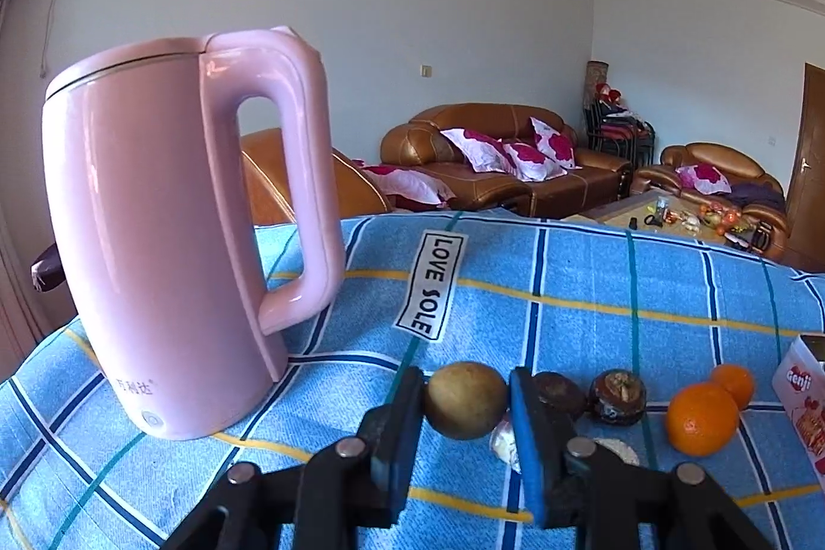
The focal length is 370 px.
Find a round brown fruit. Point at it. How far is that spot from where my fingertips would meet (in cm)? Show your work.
Where the fingertips would meet: pixel (464, 380), depth ≈ 13.1 cm
Round brown fruit: pixel (464, 398), depth ≈ 10.8 cm
Ahead = object depth - fingertip depth = 10.8 - 13.1 = -2.3 cm
Right of the fingertips ≈ 0.0 cm
Down from the fingertips ≈ 0.0 cm
Straight-line distance = √(ahead² + right² + down²) = √((-2.3)² + 0.0² + 0.0²) = 2.3 cm
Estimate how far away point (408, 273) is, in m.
0.277
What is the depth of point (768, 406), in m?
0.197
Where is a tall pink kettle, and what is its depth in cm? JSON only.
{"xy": [178, 312], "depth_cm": 14.3}
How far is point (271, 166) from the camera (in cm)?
86.0
